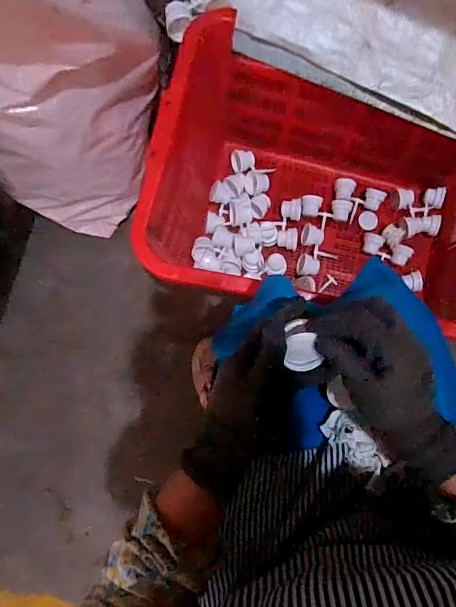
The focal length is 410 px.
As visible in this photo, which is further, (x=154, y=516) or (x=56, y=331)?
(x=56, y=331)

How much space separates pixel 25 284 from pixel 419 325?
802 mm

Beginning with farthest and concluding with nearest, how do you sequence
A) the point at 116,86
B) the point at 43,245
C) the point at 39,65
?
the point at 43,245 > the point at 116,86 > the point at 39,65

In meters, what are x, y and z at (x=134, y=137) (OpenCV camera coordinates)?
(-0.168, -0.300, 0.813)

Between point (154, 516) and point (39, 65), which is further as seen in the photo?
point (39, 65)

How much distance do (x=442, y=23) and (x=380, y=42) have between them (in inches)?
4.27

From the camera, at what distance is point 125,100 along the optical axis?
738 millimetres

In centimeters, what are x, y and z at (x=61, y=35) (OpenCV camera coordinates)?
(-20.7, -33.6, 58.0)

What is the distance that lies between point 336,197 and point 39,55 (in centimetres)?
59.4

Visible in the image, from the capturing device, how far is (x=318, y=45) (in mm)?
731

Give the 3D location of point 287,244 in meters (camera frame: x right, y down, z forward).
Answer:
(0.135, -0.124, 0.910)

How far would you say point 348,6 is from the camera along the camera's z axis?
70.9cm

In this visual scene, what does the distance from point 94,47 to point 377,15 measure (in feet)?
1.48

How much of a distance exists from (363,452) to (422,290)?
579 mm

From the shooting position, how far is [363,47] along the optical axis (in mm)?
719

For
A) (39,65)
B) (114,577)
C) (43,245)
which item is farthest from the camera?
(43,245)

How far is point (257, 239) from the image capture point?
893 mm

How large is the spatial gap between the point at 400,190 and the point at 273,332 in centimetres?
70.4

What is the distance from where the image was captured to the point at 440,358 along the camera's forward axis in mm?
425

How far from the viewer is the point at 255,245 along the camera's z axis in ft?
2.90

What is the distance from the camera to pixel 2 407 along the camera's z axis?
3.049 feet

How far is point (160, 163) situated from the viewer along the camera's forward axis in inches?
26.46

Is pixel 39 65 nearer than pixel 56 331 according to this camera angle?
Yes
